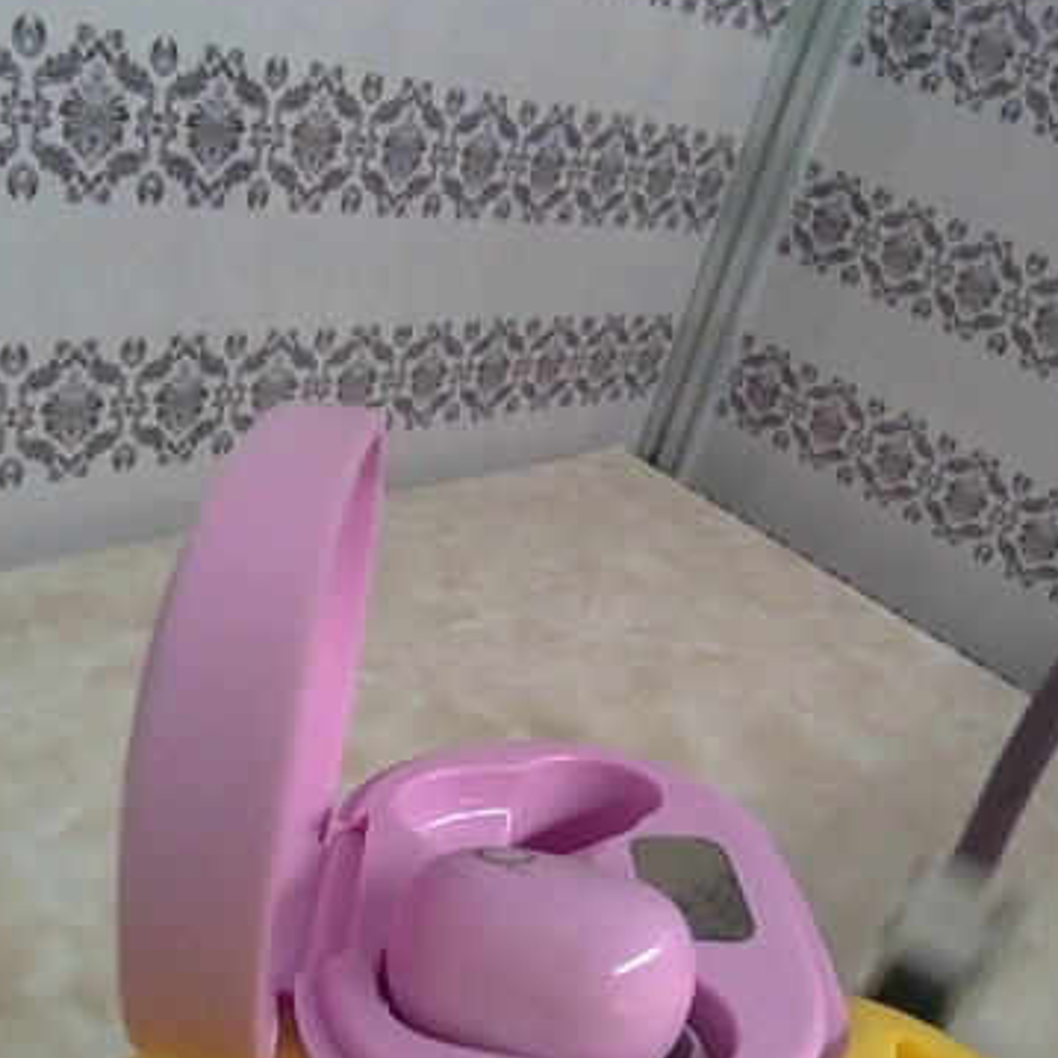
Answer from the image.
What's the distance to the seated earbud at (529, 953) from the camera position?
The seated earbud at (529, 953) sits about 7.5 cm away.

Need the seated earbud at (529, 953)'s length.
I'd say 2.1 cm.

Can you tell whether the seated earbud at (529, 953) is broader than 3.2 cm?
No

